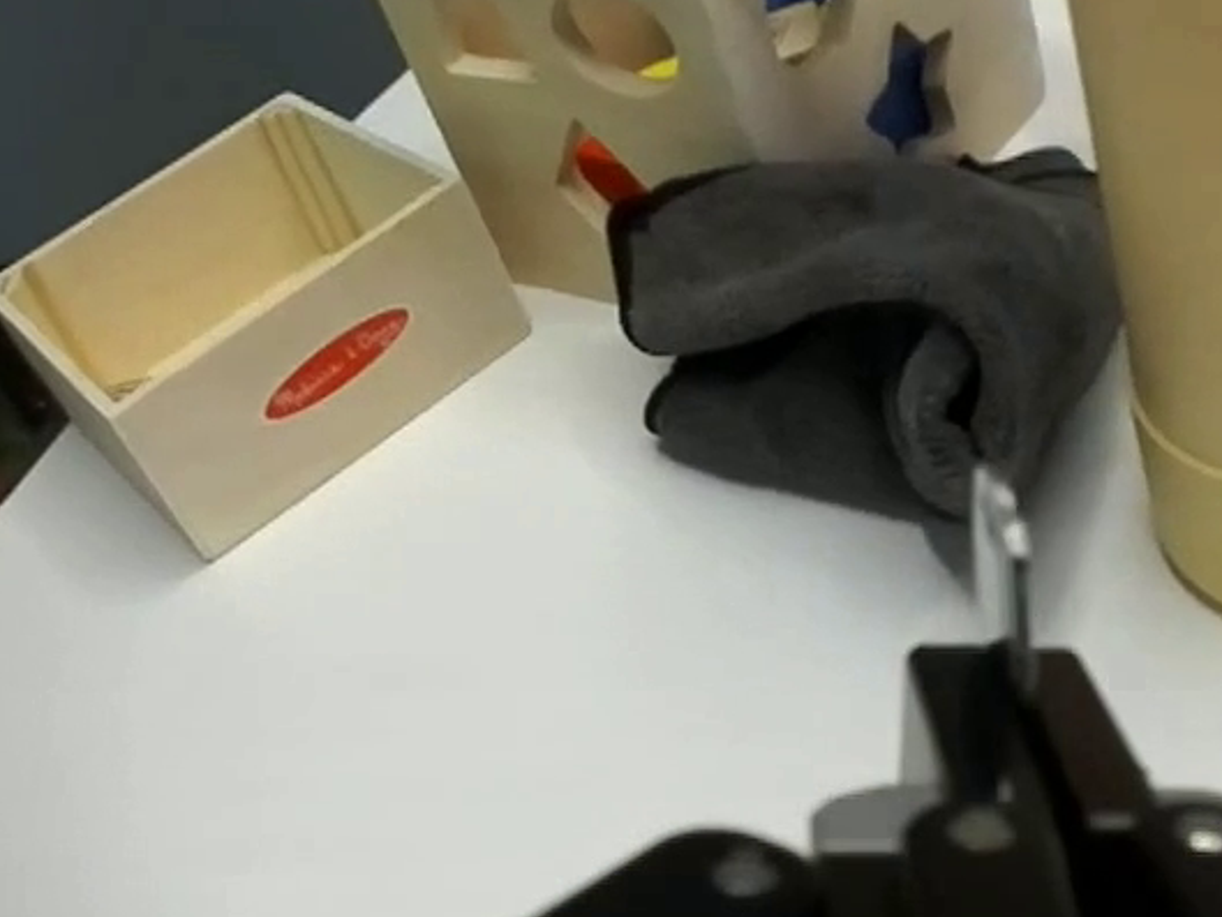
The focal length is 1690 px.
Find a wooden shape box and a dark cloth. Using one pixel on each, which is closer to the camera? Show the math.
Wooden shape box: pixel (229, 391), depth ~ 51.6 cm
Dark cloth: pixel (876, 299), depth ~ 42.0 cm
Depths: 42.0 < 51.6
Closer to the camera: dark cloth
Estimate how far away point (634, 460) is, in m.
0.51
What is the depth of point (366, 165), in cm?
59.0
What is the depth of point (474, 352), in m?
0.56
